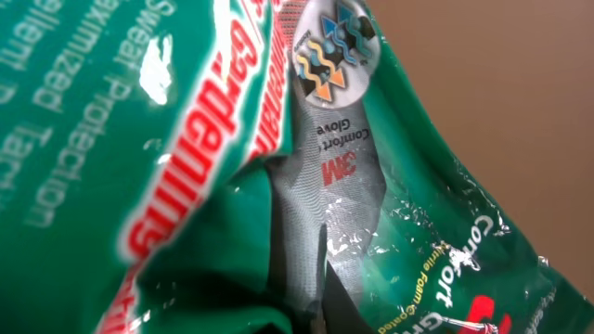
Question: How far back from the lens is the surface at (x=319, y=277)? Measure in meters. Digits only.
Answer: 0.077

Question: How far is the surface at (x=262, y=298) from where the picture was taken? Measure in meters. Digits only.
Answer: 0.069

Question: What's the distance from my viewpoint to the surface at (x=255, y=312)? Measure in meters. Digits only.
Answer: 0.061

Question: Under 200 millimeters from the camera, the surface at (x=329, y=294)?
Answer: yes

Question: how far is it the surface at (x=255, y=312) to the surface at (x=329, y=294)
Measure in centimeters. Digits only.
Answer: 1.7

